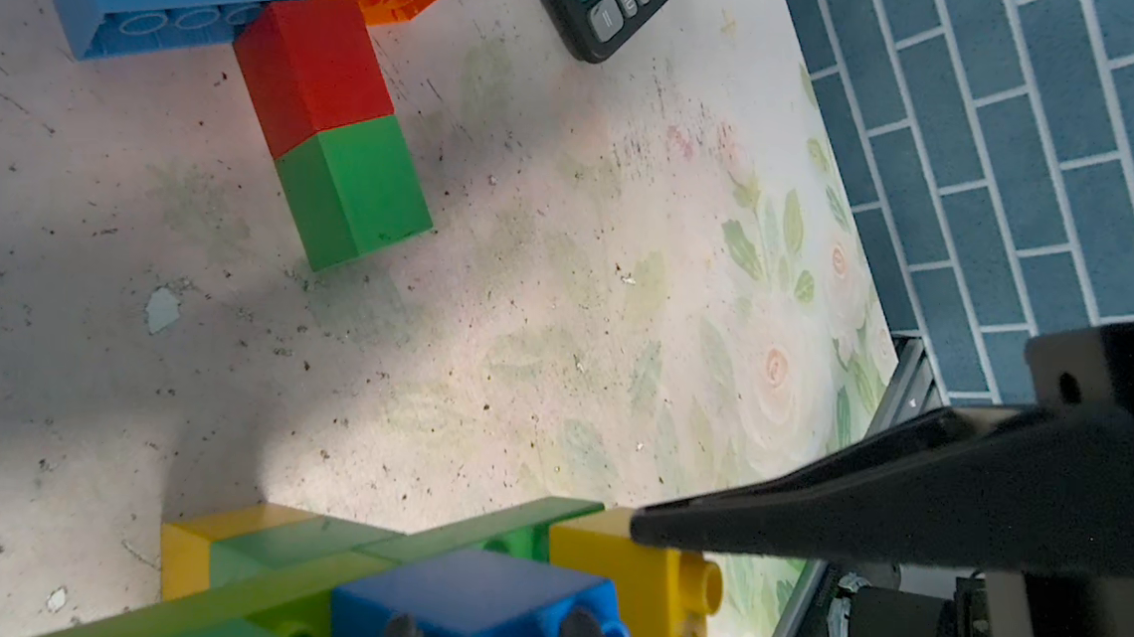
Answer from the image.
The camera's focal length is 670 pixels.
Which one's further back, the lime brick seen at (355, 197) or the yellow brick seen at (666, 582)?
the lime brick

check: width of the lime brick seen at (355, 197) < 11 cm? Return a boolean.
true

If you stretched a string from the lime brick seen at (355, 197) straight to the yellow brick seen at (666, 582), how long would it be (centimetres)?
around 13.3 cm

